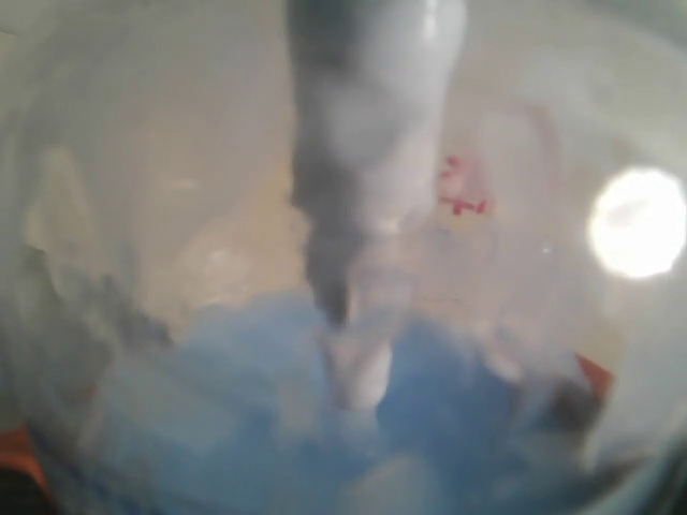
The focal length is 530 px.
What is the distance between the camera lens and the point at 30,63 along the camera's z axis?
0.408 metres

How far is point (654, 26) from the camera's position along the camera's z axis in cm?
32.9

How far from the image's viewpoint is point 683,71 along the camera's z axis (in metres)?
0.338
